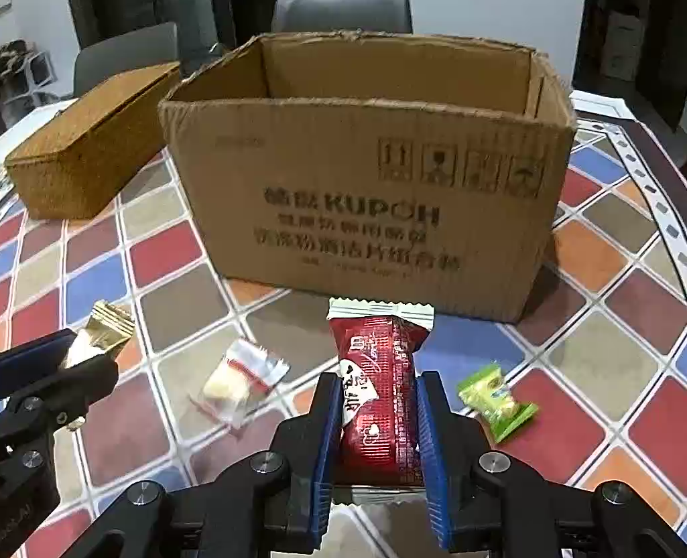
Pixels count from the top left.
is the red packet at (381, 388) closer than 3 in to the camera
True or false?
false
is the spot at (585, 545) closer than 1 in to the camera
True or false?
false
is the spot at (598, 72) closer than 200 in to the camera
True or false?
true
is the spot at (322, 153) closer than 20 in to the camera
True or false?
true
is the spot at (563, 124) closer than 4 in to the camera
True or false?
false
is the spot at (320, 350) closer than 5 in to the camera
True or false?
false
